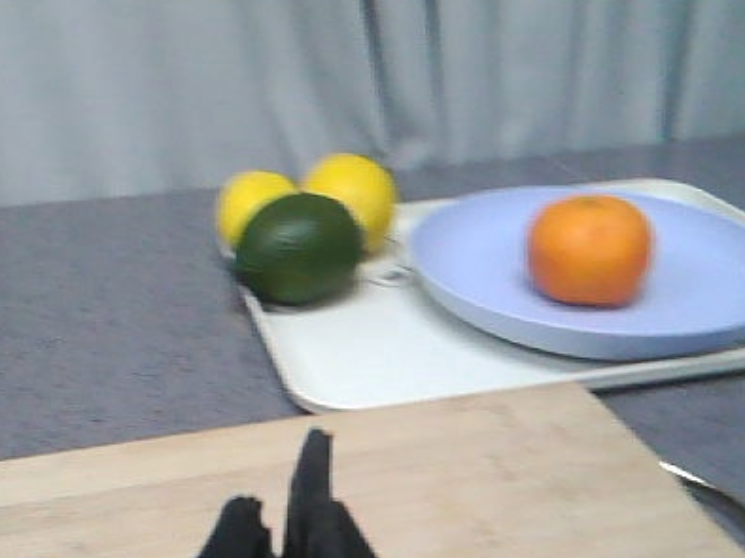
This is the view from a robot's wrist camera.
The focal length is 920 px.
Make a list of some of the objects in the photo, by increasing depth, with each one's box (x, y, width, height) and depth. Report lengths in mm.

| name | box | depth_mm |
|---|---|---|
| orange fruit | [528, 193, 126, 113] | 530 |
| dark green avocado | [234, 193, 129, 113] | 546 |
| yellow lemon | [301, 153, 96, 102] | 616 |
| yellow lemon | [216, 170, 81, 78] | 620 |

